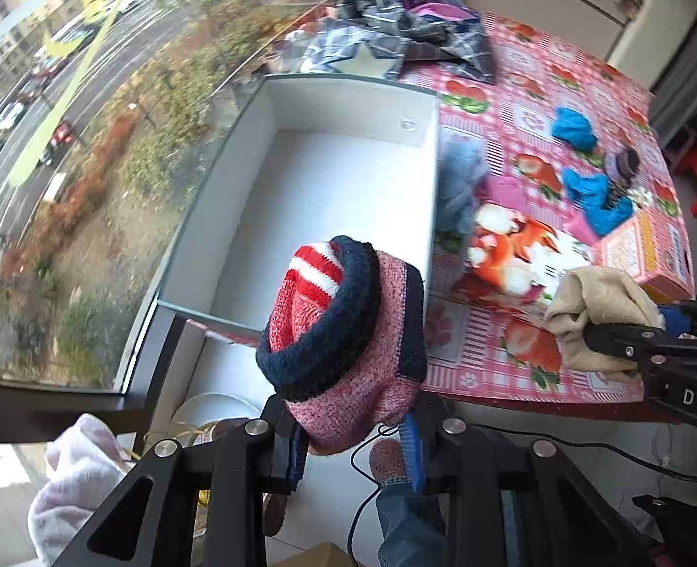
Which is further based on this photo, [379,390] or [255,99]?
[255,99]

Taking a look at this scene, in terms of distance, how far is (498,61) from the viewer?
1.494ft

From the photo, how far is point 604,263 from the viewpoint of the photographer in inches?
9.80

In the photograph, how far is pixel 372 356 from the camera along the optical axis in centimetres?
8.1

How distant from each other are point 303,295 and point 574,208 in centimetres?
43.9

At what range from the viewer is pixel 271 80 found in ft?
0.974

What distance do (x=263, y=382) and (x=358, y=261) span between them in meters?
0.823

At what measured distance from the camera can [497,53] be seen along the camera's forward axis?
0.466 meters

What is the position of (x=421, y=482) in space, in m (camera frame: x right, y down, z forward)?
(0.018, 0.050, 0.064)

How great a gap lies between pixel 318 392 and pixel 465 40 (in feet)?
1.930

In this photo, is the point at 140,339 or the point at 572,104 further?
the point at 140,339

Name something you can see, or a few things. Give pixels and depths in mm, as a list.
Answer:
- pink knit sock [347,346]: 77 mm
- beige sock [596,311]: 113 mm
- white box [431,191]: 237 mm
- pink checked tablecloth [526,76]: 443 mm

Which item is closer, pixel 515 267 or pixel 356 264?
pixel 356 264

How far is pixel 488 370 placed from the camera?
0.280m

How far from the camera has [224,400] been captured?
2.557 feet

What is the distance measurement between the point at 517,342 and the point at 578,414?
126 mm

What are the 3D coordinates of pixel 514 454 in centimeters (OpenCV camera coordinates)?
(4.5, 4.6, 6.5)

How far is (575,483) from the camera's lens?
4.5cm
